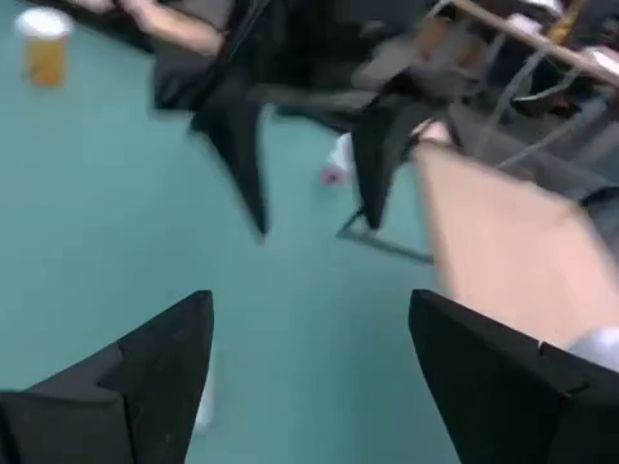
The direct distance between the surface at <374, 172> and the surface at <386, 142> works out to 1.9cm.
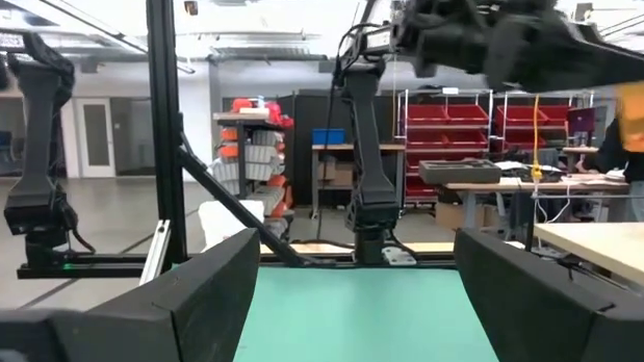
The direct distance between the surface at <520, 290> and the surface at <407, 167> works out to 415.8cm.
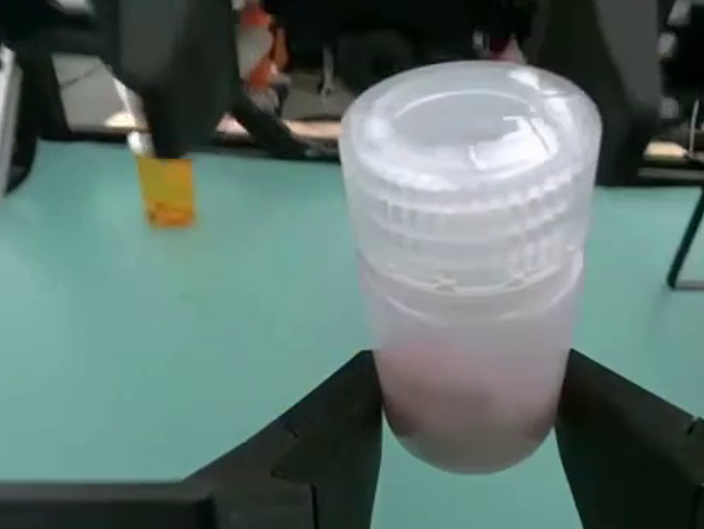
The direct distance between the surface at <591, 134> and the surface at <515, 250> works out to 1.8cm.
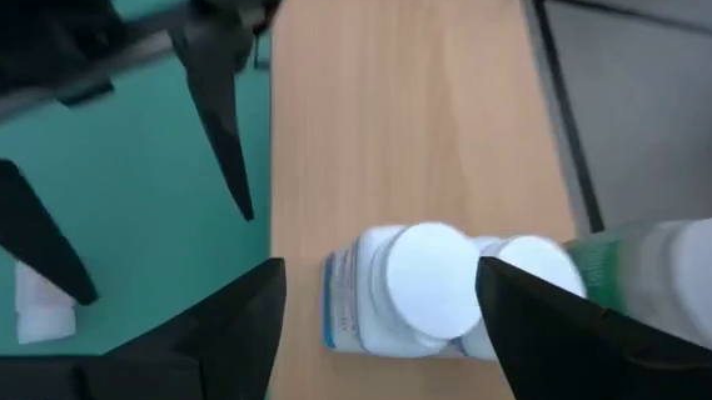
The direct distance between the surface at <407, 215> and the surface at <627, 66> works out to 230.5cm.
